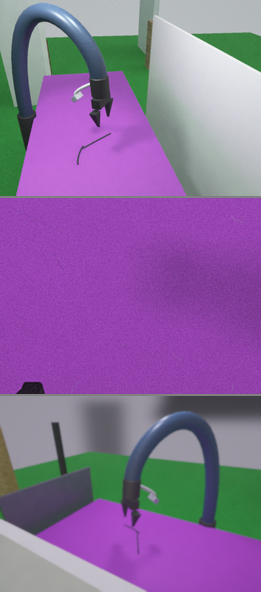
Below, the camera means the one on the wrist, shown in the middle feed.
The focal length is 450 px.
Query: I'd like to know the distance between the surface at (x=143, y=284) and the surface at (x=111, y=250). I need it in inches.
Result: approximately 1.2 in
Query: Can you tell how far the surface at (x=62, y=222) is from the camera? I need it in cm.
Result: approximately 24.7 cm
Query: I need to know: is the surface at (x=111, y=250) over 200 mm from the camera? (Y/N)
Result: Y
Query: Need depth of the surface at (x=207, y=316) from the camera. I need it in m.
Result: approximately 0.283 m
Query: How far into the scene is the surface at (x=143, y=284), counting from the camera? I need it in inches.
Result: approximately 10.7 in
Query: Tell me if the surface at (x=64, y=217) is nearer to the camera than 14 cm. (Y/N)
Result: N
